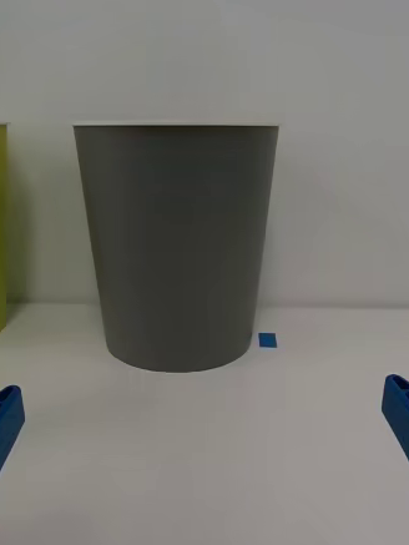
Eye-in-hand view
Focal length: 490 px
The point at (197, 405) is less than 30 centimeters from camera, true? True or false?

False.

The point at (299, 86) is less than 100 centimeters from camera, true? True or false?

True.

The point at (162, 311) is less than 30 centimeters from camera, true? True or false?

False.

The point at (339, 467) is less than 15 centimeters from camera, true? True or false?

False.

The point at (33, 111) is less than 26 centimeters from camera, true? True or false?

False.

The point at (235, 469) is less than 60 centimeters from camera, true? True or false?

True.

